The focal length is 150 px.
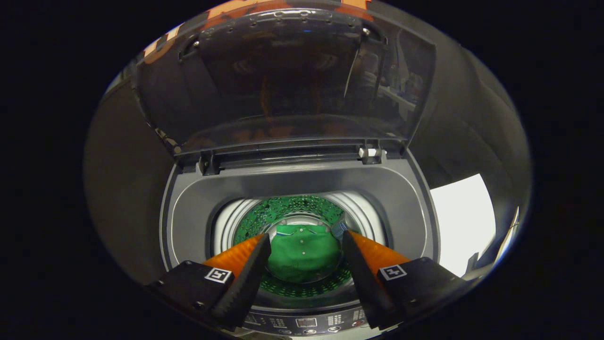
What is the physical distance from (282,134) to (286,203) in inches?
4.66

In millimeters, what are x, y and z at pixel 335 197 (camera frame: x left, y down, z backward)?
(-46, 46, -238)

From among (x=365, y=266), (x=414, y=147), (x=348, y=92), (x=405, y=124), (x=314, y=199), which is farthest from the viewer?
(x=414, y=147)

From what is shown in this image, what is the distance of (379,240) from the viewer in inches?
7.95

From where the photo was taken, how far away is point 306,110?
160mm

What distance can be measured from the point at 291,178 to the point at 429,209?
0.661 ft

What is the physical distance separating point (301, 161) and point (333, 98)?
9.9cm

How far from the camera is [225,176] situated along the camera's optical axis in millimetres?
182

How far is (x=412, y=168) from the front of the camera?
19.5 cm

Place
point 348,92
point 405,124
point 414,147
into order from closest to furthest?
point 348,92
point 405,124
point 414,147

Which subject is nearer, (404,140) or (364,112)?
(364,112)

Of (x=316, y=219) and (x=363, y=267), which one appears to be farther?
(x=316, y=219)

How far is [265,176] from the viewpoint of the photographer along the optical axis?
19.0 centimetres

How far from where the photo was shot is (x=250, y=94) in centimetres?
13.7

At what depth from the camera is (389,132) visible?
18.5cm

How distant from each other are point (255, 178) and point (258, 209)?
0.066 m

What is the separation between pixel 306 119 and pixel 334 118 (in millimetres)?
33

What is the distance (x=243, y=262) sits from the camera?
0.088 m

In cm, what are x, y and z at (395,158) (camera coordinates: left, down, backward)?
(-14.1, -2.4, -20.9)

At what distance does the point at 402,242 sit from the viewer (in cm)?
16.8

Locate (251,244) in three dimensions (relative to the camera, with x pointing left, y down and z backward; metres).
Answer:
(0.052, 0.079, -0.121)

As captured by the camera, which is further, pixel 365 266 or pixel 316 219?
pixel 316 219

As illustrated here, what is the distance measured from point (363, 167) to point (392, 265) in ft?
0.485
